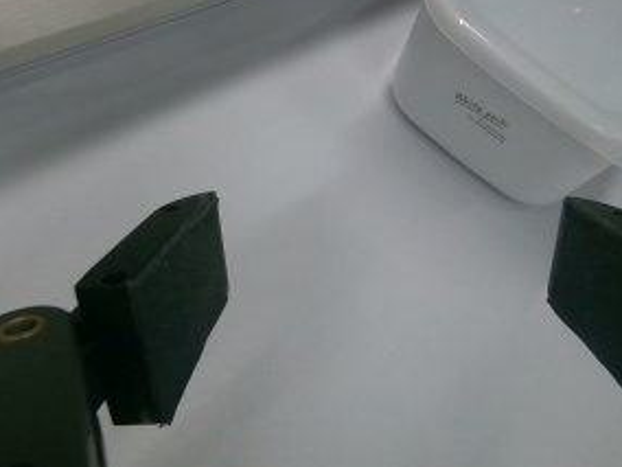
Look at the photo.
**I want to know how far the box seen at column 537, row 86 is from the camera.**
~17.0 cm

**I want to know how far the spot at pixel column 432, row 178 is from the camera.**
~22.3 cm

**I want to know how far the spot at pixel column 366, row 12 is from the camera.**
~26.5 cm

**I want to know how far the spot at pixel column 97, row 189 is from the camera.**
~18.8 cm

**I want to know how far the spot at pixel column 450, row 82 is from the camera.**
~19.9 cm

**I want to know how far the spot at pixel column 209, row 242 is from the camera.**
~10.0 cm

